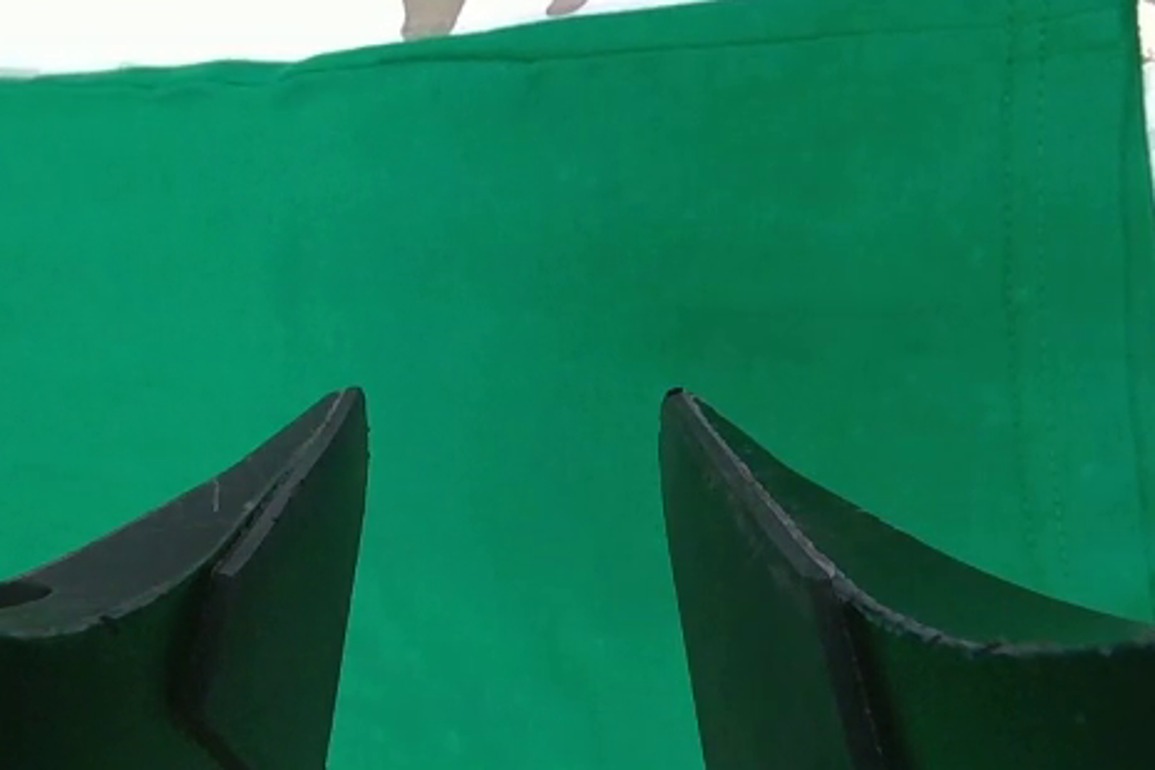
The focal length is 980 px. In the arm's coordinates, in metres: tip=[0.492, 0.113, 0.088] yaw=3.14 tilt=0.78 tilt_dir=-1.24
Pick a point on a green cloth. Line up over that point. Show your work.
Green cloth: pixel (11, 309)
Spot straight below the gripper: (615, 334)
Error right in the picture ≈ -0.169 m
Error up in the picture ≈ -0.001 m
Picture right, in the arm's axes = (cos(yaw), sin(yaw)) = (cos(3.14), sin(3.14)) = (-1.000, 0.002)
Picture up, in the arm's axes = (-sin(yaw), cos(yaw)) = (-0.002, -1.000)
Move = error right × picture right + error up × picture up = -0.169 × (-1.000, 0.002) + (-0.001) × (-0.002, -1.000) = (0.169, 0.001) m
Goal = tip + move = (0.492, 0.113) + (0.169, 0.001) = (0.661, 0.114) m
Length of the move = √(0.169² + 0.001²) = 0.169 m
Lined up already (within 0.02 m)? 0.169 ≥ 0.02, so no
